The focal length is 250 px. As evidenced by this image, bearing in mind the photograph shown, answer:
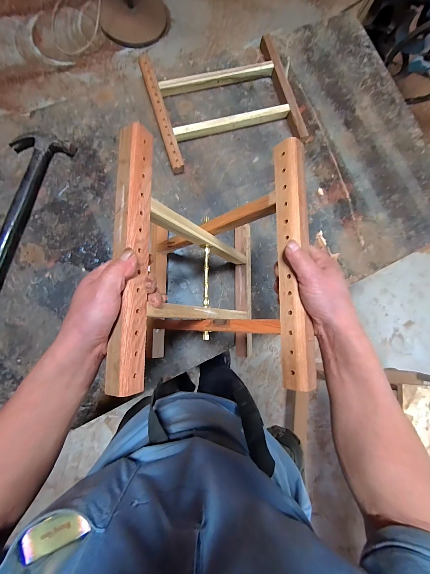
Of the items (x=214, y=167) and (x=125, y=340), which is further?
(x=214, y=167)

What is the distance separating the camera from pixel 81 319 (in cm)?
25.3

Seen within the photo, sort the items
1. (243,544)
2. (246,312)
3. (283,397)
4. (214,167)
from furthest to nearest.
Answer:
(283,397) → (214,167) → (246,312) → (243,544)

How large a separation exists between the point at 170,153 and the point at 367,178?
1.820 feet

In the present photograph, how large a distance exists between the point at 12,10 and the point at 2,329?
1876 millimetres

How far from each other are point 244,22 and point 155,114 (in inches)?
59.37

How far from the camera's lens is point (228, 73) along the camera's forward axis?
2.193 ft

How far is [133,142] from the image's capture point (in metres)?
0.308

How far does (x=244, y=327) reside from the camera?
36.8cm

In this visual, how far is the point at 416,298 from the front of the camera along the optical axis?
141.2 cm

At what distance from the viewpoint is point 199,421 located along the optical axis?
0.364m

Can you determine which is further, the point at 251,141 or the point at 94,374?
the point at 251,141

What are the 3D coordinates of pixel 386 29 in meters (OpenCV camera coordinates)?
(0.802, -1.204, 1.154)

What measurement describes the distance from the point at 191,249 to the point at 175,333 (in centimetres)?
21.1

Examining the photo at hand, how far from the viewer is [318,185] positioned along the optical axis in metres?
0.688

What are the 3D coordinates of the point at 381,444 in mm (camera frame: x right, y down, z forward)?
(183, 173, 272)

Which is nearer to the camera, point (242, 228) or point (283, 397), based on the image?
point (242, 228)

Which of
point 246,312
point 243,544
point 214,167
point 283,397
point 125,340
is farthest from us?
point 283,397

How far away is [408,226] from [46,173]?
3.193 feet

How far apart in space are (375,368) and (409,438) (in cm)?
8.0

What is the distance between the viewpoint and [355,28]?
749 millimetres

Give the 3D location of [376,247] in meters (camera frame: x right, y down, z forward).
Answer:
(0.445, -0.107, 0.679)

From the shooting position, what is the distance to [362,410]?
284 millimetres
